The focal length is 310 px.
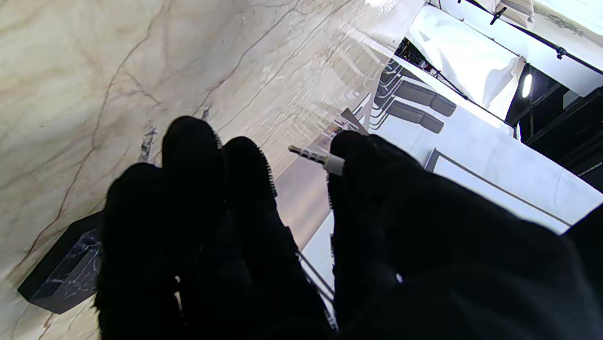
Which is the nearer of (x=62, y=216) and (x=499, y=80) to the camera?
(x=62, y=216)

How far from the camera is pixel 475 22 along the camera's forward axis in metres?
3.900

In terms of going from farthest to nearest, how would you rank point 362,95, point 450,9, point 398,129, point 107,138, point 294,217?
1. point 450,9
2. point 398,129
3. point 362,95
4. point 294,217
5. point 107,138

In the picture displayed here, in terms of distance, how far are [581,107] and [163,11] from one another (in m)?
5.285

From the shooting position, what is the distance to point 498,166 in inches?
43.48

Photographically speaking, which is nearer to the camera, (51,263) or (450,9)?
(51,263)

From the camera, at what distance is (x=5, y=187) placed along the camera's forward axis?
129mm

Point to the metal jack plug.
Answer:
(316, 156)

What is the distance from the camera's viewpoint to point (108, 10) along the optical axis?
0.388 feet

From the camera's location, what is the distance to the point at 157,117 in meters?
0.187

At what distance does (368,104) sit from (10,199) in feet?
3.452

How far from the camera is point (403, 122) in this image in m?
1.111

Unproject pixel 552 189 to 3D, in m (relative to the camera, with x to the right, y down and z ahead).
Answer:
(0.862, 0.065, 1.089)

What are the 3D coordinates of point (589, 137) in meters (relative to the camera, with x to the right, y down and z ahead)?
(3.502, -0.395, 3.839)

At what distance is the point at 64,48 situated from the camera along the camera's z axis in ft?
0.371

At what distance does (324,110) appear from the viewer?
23.71 inches

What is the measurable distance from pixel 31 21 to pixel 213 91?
0.419ft

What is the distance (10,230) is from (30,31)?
4.13 inches
